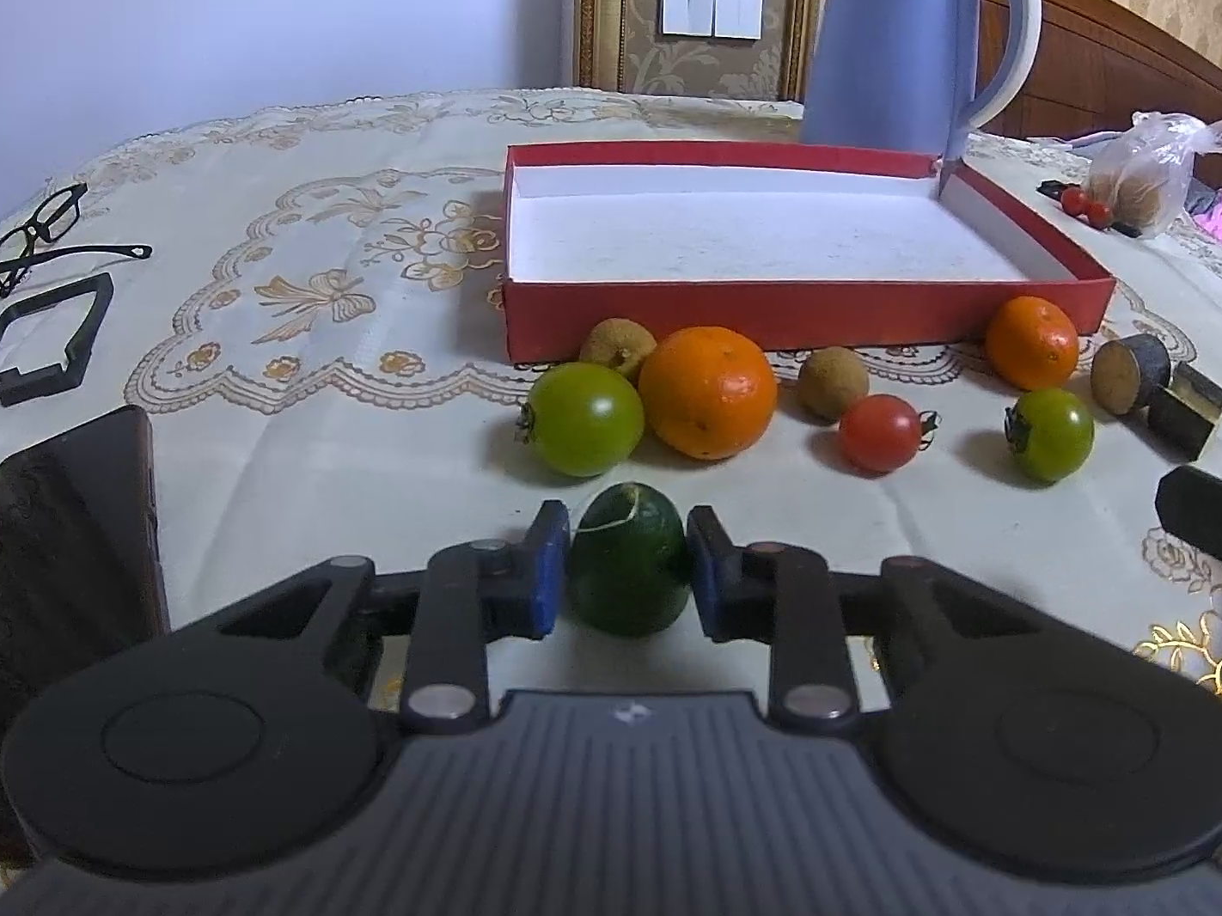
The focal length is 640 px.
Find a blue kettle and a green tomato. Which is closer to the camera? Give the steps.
Blue kettle: at (907, 34), depth ≈ 41.6 cm
Green tomato: at (585, 418), depth ≈ 18.2 cm
Depths: 18.2 < 41.6
Closer to the camera: green tomato
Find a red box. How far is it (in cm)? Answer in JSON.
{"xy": [804, 318], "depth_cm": 24.7}
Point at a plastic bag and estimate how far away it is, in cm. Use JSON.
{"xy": [1148, 189], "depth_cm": 41.7}
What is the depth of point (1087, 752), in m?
0.042
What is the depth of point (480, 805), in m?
0.046
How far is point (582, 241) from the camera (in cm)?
33.5
